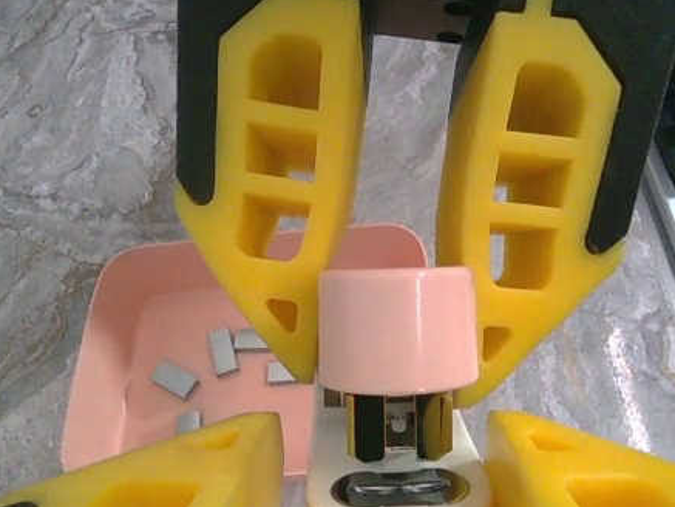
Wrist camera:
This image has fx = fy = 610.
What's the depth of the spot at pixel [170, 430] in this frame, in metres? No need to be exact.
I'd estimate 0.33 m.
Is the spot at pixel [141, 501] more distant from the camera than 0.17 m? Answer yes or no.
No
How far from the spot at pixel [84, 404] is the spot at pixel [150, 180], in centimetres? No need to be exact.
Just about 18 cm.
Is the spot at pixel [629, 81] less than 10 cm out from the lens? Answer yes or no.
Yes
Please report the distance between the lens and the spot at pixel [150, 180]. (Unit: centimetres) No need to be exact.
The depth is 44 cm.
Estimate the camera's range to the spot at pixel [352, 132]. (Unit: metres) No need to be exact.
0.09 m from the camera.
